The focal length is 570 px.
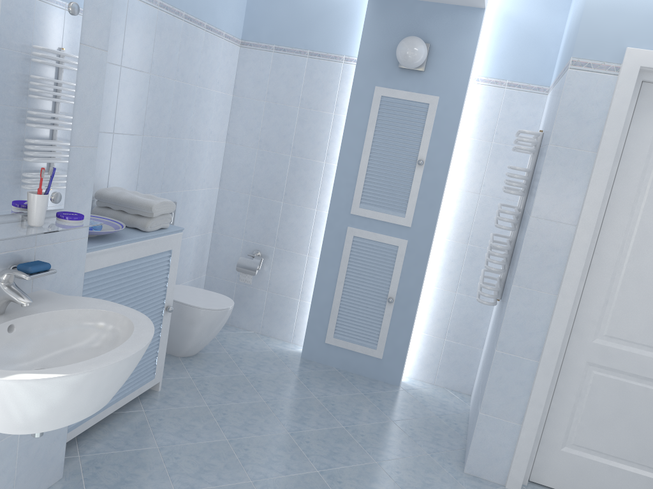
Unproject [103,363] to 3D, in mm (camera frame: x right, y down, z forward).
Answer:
(-582, 312, 1478)

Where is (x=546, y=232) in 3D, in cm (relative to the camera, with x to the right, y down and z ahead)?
(101, -6, 260)

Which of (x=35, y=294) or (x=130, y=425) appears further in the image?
(x=130, y=425)

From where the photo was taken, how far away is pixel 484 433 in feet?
9.20

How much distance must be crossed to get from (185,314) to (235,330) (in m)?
0.80

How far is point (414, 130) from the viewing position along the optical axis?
3.49 m

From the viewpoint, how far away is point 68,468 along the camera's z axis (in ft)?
7.67

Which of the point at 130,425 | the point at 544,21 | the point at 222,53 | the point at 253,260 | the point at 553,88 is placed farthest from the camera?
the point at 253,260

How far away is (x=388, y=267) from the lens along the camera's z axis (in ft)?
12.0

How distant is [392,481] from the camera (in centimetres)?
267

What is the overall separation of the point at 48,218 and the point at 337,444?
1.82 metres

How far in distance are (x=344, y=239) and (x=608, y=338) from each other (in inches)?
65.4

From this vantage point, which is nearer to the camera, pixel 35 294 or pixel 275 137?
pixel 35 294

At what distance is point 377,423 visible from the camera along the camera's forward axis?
126 inches

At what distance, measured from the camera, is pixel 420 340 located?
386 cm

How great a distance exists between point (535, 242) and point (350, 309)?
1470mm

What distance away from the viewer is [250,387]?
334cm

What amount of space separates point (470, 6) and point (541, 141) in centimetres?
93

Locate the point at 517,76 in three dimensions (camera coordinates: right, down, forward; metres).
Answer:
(1.17, -1.03, 3.47)

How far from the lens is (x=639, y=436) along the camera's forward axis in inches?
107

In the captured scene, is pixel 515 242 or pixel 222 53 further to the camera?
pixel 222 53

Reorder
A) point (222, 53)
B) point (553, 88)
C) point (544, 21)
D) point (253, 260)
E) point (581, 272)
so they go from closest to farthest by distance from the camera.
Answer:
point (581, 272) < point (553, 88) < point (544, 21) < point (222, 53) < point (253, 260)

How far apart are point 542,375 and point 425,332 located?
1.22 metres
